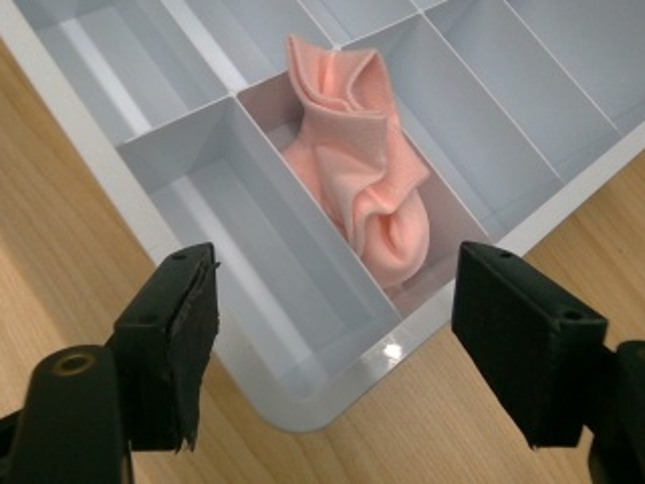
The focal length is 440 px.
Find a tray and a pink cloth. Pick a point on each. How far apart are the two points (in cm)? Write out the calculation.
Tray: pixel (103, 142), depth ≈ 13.4 cm
Pink cloth: pixel (367, 170), depth ≈ 17.4 cm
Difference in the image plane ≈ 8.7 cm
Depth difference = 17.4 - 13.4 = 4.0 cm
Distance = sqrt(difference in the image plane^2 + depth difference^2) = sqrt(8.7^2 + 4.0^2) = 9.6 cm
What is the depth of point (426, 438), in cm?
20.9
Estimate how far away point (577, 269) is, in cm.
26.6
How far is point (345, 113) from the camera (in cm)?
16.7
